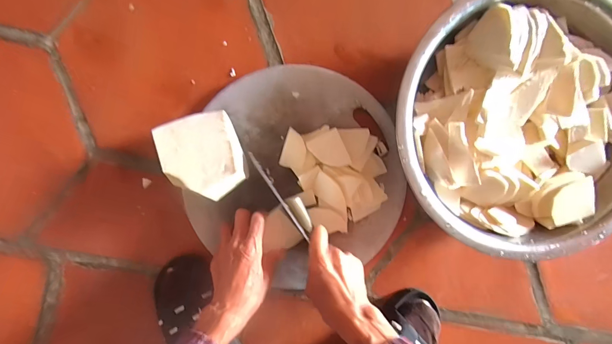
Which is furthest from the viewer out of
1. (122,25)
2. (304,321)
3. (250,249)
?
(304,321)

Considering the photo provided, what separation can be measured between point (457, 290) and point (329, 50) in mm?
406

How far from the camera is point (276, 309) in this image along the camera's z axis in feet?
1.579

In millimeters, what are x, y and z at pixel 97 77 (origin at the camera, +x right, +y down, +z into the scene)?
(-275, -125, 421)

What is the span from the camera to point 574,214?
1.338ft

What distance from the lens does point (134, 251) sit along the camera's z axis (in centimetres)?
44.9

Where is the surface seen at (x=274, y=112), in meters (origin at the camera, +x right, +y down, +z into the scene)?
(-0.044, -0.083, 0.438)

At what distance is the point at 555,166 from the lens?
0.417 metres

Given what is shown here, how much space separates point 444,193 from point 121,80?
0.455m

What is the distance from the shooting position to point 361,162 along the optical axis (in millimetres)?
435

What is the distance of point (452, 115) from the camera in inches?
15.63

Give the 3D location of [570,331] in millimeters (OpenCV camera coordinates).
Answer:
(409, 247, 492)

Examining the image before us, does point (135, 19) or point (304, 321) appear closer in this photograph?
point (135, 19)

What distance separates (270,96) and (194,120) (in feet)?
0.347

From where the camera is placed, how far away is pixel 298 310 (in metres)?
0.478

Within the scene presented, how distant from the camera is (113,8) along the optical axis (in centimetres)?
41.6

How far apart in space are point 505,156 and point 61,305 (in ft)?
2.043

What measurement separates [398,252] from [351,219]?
0.091 meters

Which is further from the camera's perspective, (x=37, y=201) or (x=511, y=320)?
(x=511, y=320)

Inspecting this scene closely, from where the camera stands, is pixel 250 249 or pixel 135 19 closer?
pixel 250 249

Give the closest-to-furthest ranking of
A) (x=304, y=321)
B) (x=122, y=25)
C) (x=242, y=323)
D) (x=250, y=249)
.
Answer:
(x=242, y=323) < (x=250, y=249) < (x=122, y=25) < (x=304, y=321)

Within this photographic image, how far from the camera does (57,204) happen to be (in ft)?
1.424

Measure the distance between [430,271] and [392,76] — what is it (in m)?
0.293
